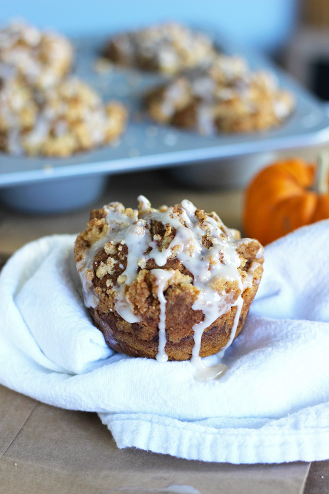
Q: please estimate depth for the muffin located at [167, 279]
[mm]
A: approx. 353 mm
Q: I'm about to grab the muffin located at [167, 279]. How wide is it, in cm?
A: approx. 8.1 cm
